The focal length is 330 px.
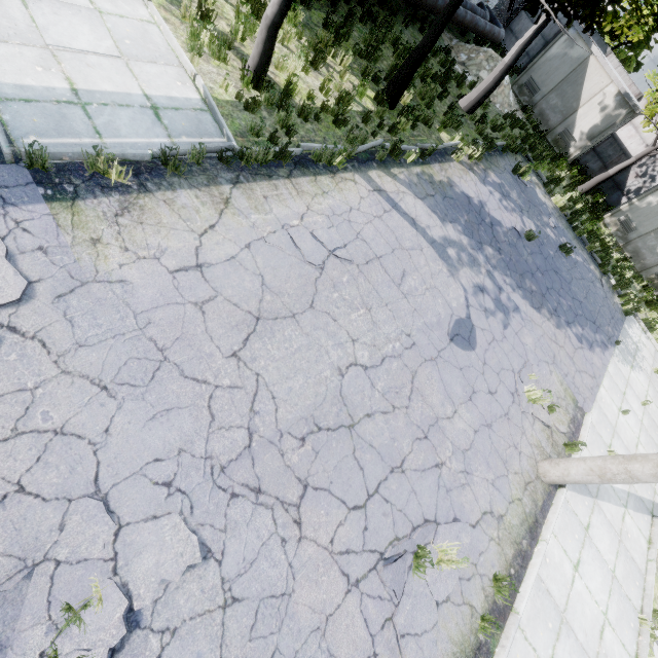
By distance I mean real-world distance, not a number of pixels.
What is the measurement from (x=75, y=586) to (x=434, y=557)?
4455 mm

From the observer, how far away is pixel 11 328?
134 inches

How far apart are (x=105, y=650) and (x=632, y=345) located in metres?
17.5

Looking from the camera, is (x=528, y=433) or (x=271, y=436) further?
(x=528, y=433)

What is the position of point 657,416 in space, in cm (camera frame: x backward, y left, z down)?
(-1162, -1160, 310)

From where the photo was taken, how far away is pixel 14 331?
11.1 feet

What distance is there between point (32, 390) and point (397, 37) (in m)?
14.6

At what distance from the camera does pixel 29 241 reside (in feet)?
12.4

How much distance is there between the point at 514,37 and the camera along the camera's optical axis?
2055cm

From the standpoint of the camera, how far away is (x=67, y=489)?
3.16m

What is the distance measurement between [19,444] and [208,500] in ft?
6.16

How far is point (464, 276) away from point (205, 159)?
6427mm

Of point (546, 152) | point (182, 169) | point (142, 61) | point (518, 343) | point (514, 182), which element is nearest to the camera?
point (182, 169)

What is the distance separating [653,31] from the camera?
678 cm

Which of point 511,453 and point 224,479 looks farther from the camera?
point 511,453

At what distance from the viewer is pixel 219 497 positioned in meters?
3.79

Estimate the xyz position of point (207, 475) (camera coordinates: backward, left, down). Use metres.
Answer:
(-3.80, 1.41, 1.69)

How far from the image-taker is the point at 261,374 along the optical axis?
4.61m

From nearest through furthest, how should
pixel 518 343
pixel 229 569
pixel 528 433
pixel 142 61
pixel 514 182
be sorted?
pixel 229 569, pixel 142 61, pixel 528 433, pixel 518 343, pixel 514 182

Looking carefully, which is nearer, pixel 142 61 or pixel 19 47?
pixel 19 47

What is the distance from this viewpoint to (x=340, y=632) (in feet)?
12.8

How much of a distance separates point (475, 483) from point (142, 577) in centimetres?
524

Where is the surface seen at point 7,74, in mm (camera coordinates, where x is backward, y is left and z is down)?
(-4348, 4246, -3363)
